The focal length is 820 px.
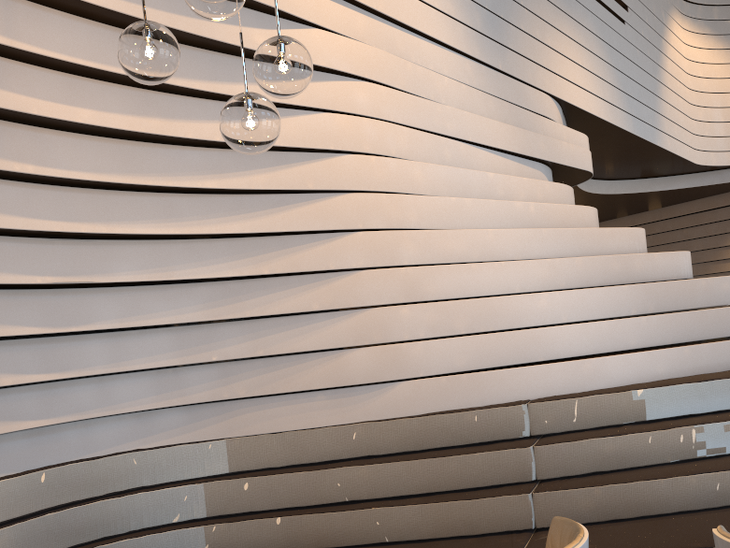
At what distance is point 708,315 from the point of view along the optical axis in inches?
182

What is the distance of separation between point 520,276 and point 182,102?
1952 millimetres

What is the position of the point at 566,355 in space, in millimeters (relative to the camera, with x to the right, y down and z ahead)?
(1045, 424, 4239)

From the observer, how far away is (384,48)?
420 centimetres

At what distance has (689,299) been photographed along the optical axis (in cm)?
470

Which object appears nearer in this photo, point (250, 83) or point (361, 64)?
point (250, 83)

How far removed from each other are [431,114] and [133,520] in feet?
8.27

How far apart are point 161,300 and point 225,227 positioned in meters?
0.41

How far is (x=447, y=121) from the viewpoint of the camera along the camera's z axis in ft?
15.0

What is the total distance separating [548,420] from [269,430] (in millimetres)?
1334

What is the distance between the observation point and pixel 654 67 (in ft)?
28.3

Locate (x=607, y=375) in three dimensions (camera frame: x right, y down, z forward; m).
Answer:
(1.24, 0.52, 4.18)

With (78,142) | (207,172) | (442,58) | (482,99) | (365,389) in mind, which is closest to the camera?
(78,142)

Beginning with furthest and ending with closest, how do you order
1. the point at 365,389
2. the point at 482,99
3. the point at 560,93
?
the point at 560,93 > the point at 482,99 > the point at 365,389

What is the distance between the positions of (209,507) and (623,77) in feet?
18.9

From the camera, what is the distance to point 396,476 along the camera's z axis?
3.70 meters

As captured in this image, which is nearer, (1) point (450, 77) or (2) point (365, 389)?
(2) point (365, 389)

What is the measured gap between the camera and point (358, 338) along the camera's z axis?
12.6 ft

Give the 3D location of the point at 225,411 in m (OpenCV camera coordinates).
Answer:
(-0.64, 0.63, 3.76)

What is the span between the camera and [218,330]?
12.1ft

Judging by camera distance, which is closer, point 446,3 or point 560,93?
point 446,3

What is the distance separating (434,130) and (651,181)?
22.7 feet

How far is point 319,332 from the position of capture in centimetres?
379
